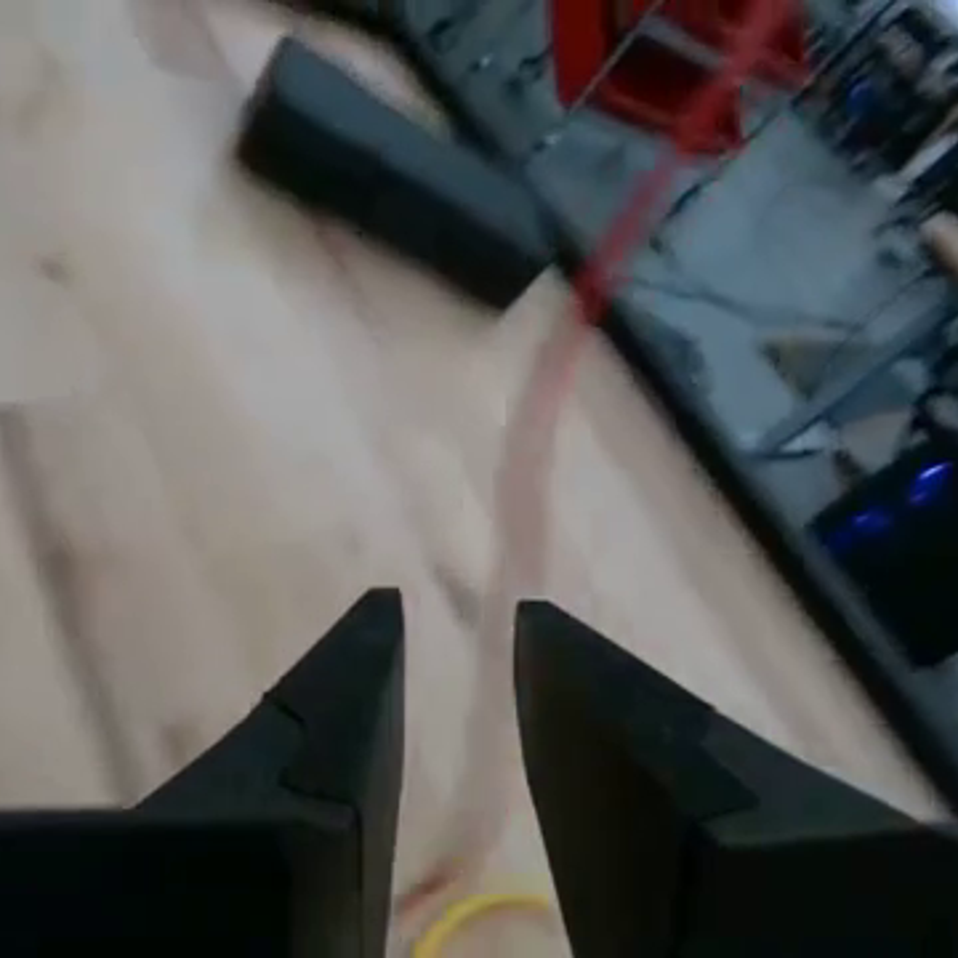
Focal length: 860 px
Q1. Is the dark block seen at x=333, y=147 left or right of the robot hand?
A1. I'm going with left.

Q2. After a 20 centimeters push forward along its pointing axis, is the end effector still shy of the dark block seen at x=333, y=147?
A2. Yep

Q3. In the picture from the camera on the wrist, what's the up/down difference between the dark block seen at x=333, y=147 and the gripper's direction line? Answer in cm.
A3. That's 6.1 centimeters up, gripper frame.

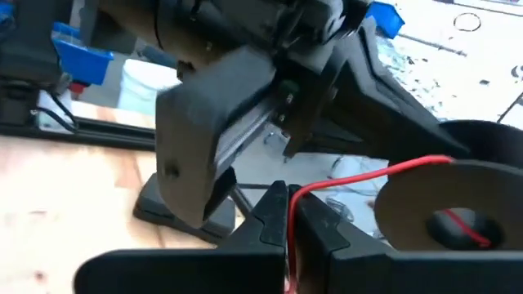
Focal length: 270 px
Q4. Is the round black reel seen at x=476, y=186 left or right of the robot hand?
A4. I'm going with right.

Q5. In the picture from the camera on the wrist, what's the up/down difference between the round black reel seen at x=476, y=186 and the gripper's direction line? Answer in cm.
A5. That's 0.9 centimeters up, gripper frame.

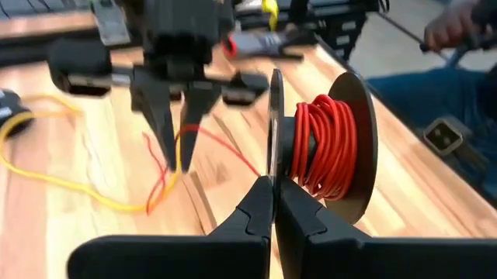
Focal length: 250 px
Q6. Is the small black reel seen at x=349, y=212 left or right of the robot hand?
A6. I'm going with right.

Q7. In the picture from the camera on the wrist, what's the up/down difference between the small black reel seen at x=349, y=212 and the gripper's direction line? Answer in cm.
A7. That's 0.6 centimeters down, gripper frame.

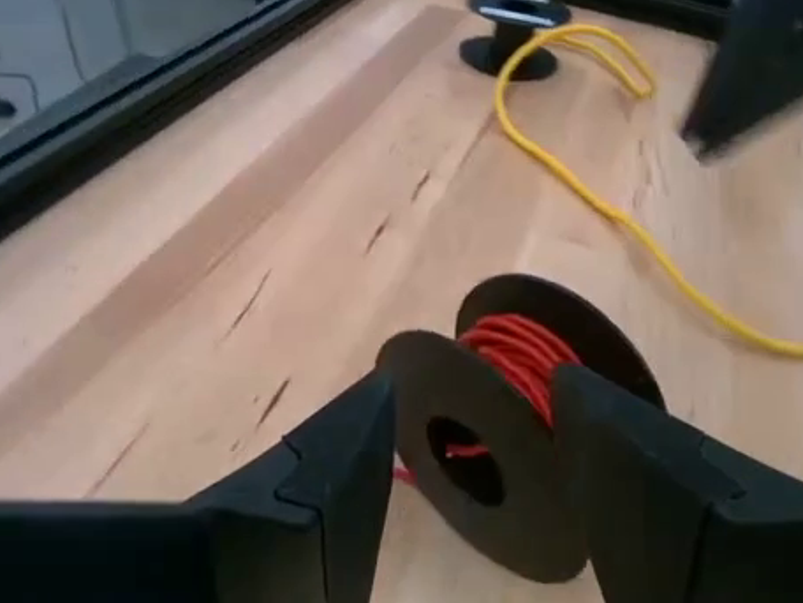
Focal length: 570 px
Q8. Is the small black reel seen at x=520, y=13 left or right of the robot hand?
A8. I'm going with right.

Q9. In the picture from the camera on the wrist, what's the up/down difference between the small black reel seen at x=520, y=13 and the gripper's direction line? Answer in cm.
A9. That's 9.8 centimeters up, gripper frame.

